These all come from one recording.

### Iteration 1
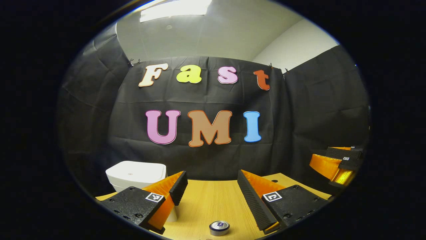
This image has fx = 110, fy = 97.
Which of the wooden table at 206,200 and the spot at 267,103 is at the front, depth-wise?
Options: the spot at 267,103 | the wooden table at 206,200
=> the wooden table at 206,200
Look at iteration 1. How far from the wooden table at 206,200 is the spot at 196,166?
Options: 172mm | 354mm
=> 354mm

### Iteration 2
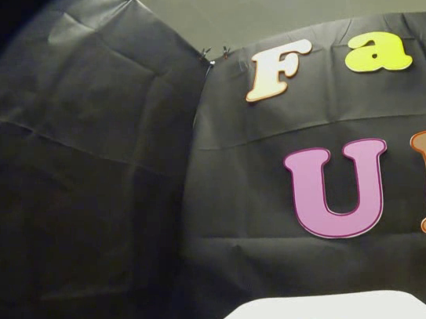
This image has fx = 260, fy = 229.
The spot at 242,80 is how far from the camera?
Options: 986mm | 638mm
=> 986mm

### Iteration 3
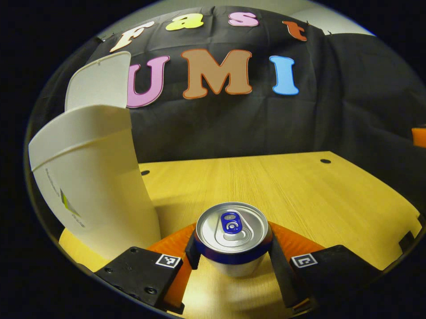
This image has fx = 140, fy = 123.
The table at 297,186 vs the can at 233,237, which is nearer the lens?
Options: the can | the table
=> the can

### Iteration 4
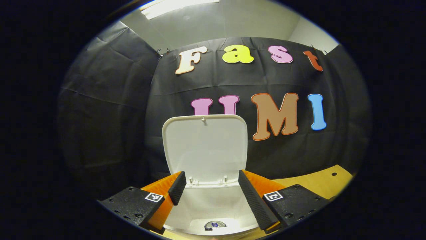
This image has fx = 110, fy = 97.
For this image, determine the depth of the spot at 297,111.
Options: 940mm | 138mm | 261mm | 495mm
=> 495mm
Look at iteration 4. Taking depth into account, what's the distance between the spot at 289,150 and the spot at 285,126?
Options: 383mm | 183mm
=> 183mm
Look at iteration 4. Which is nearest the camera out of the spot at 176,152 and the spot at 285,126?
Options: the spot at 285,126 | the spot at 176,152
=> the spot at 176,152
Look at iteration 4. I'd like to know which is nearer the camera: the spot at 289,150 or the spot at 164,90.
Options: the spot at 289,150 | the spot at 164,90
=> the spot at 289,150
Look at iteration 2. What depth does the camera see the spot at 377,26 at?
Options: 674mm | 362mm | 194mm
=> 674mm
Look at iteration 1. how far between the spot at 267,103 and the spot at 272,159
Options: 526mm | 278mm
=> 526mm
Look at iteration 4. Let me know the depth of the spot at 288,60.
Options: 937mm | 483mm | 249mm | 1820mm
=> 483mm
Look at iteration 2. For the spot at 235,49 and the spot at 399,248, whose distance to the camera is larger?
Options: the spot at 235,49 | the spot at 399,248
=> the spot at 235,49
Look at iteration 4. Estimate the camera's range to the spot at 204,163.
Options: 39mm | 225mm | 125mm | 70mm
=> 225mm
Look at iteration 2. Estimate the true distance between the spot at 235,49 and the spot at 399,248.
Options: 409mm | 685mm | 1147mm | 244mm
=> 1147mm
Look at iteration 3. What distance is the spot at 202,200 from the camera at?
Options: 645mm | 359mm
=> 359mm
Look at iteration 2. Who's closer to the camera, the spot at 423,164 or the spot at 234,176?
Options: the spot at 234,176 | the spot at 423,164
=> the spot at 423,164
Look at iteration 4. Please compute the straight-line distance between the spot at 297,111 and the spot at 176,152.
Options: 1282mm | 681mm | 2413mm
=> 681mm
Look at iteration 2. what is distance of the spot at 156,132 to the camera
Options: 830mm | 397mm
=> 830mm
